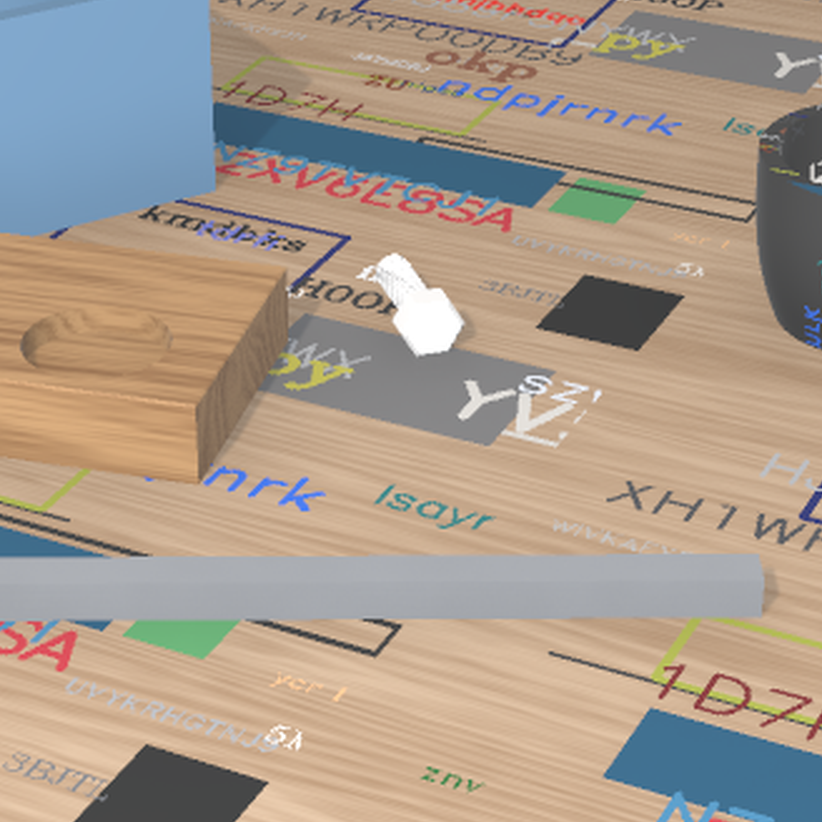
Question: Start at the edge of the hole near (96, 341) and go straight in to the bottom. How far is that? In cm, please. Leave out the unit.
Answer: 0.7

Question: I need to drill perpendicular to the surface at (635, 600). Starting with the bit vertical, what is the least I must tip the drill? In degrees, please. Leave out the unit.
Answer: 90

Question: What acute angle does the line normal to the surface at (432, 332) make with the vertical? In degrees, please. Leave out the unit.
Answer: 90

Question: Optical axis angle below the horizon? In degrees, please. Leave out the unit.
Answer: 30

